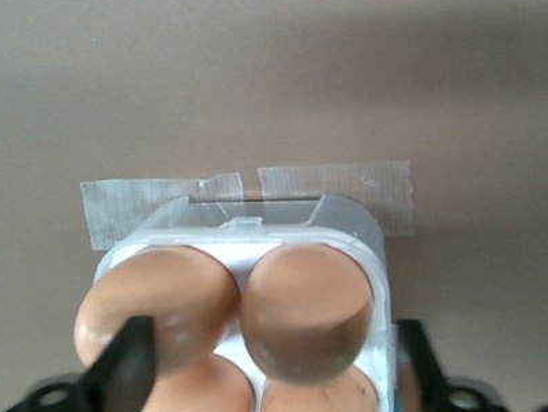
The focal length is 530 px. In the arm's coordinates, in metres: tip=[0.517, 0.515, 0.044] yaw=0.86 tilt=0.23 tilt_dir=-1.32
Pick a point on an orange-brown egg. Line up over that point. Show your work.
Orange-brown egg: pixel (307, 295)
Going straight down, the gripper lands at: (277, 340)
Offset right in the image ≈ 0.010 m
Offset up in the image ≈ 0.018 m
Image right, in the arm's axes = (cos(yaw), sin(yaw)) = (cos(0.86), sin(0.86)) = (0.652, 0.758)
Image up, in the arm's axes = (-sin(yaw), cos(yaw)) = (-0.758, 0.652)
Move = offset right * image right + offset up * image up = 0.010 * (0.652, 0.758) + 0.018 * (-0.758, 0.652) = (-0.007, 0.019) m
Target = tip + move = (0.517, 0.515) + (-0.007, 0.019) = (0.510, 0.534) m
Length of the move = sqrt((-0.007)^2 + 0.019^2) = 0.02025 m
Already lined up (within 0.02 m)? 0.02025 >= 0.02, so no
